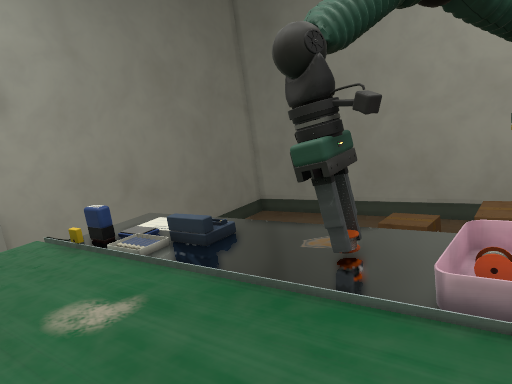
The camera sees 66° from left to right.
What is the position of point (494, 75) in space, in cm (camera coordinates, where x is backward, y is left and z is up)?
(-248.2, -149.0, 72.8)

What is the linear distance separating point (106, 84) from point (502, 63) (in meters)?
2.513

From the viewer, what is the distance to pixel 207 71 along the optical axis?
333.8 centimetres

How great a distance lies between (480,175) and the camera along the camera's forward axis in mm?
2664

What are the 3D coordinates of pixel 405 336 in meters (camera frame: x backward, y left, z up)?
(-0.334, -0.126, -0.121)

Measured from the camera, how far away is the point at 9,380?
0.356 m

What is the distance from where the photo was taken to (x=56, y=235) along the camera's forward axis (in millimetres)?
2384

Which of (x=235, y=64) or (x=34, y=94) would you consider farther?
(x=235, y=64)

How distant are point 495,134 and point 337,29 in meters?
2.499

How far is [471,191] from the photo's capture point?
272.2 cm

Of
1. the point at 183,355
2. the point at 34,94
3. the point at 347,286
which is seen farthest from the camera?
the point at 34,94

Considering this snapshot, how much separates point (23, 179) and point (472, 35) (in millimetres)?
2840

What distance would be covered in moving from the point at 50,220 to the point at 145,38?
143.5 cm

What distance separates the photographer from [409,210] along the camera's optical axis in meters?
3.009

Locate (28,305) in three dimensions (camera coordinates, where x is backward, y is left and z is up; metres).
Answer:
(-0.519, 0.297, -0.148)

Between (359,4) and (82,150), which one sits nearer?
(359,4)

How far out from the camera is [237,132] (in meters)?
3.637

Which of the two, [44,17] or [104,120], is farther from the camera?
[104,120]

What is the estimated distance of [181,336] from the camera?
0.387 m

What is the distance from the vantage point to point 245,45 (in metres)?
3.589

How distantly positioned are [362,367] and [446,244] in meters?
0.309

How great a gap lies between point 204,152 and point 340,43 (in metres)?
2.845

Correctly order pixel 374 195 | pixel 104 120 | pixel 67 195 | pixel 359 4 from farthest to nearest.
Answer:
pixel 374 195, pixel 104 120, pixel 67 195, pixel 359 4
